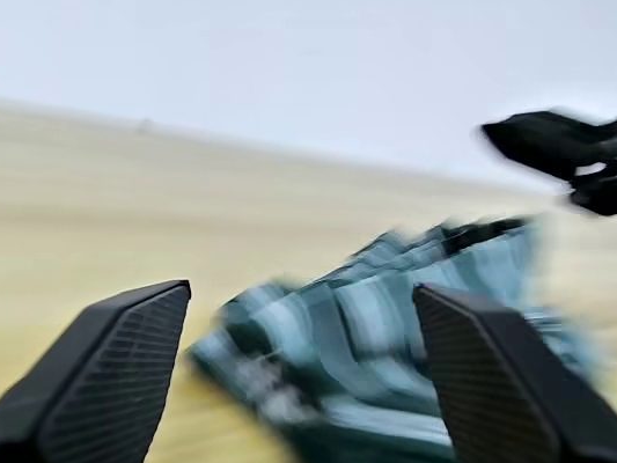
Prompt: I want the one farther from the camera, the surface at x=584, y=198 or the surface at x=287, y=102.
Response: surface at x=287, y=102

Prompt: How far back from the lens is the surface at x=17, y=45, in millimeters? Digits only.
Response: 504

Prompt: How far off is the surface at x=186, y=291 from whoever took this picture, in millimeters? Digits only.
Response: 97

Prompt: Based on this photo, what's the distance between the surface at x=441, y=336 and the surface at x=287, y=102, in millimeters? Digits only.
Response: 651

